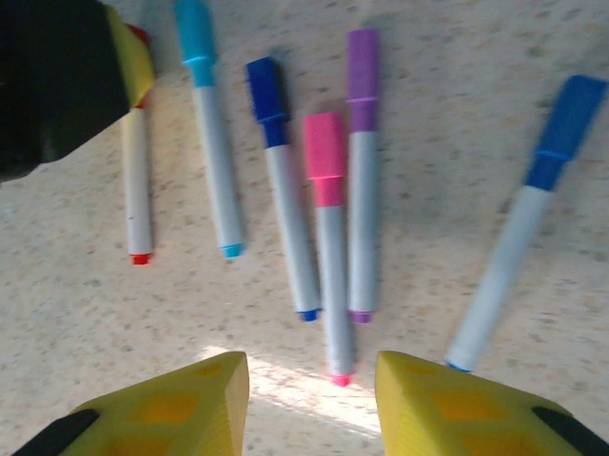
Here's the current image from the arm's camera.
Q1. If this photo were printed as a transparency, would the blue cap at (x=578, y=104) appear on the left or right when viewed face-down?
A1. left

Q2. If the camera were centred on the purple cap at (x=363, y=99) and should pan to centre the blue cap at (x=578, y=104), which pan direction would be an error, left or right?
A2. left

